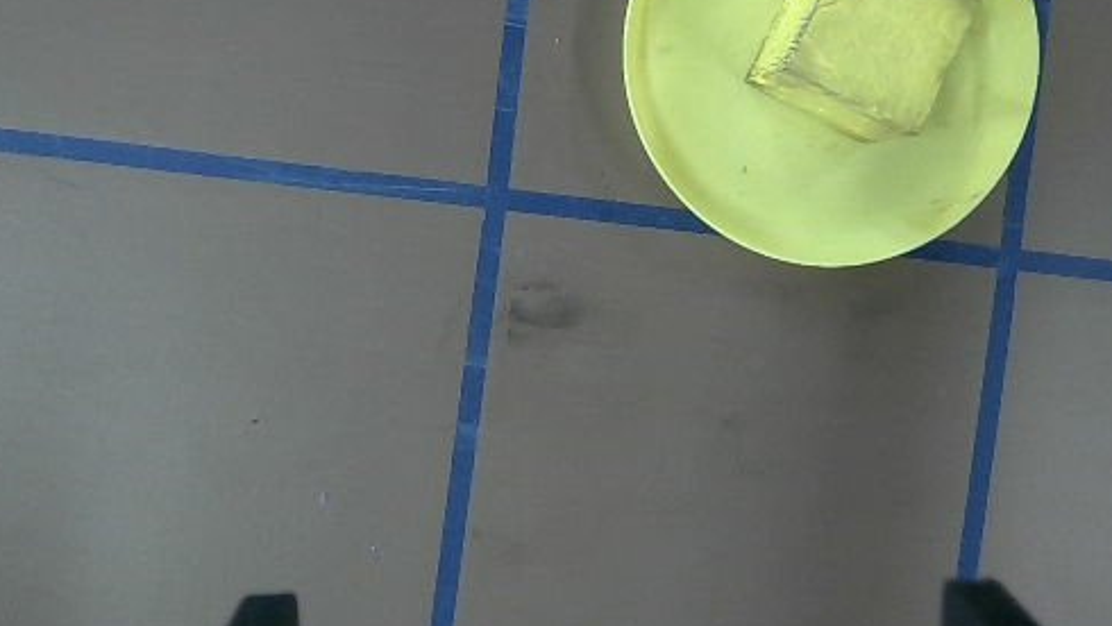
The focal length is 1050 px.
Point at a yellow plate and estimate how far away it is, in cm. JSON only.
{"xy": [809, 196], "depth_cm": 47.0}
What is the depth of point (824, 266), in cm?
47.6
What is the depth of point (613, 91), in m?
0.466
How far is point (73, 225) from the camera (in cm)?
45.0
